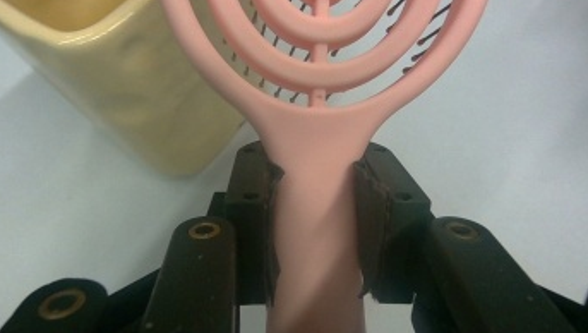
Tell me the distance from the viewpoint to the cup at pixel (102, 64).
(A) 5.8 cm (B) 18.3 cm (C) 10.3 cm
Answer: (C) 10.3 cm
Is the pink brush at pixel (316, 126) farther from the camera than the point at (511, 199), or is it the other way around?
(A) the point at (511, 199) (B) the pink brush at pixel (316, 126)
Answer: (A) the point at (511, 199)
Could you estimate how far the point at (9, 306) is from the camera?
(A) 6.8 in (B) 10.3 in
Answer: (A) 6.8 in
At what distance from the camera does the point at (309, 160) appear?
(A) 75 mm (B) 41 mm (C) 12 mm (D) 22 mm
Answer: (A) 75 mm
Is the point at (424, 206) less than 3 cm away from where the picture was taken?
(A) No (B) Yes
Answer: (A) No
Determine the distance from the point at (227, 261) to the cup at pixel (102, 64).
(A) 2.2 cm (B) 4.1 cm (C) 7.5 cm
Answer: (C) 7.5 cm
